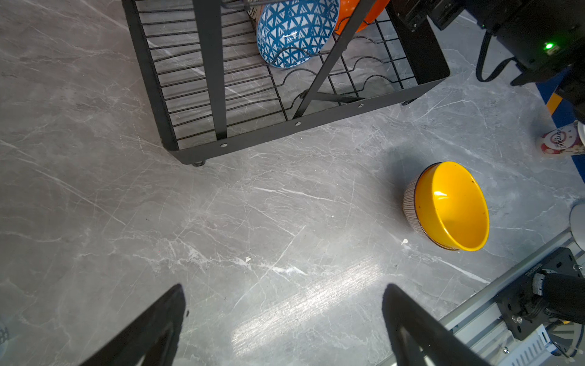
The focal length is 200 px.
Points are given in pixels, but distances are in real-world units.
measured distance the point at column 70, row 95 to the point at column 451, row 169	0.520 m
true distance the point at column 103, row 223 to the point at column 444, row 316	0.494 m
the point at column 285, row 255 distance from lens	0.284 m
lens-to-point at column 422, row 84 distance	0.296 m
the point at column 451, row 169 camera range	0.289 m
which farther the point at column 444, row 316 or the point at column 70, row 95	the point at column 444, row 316
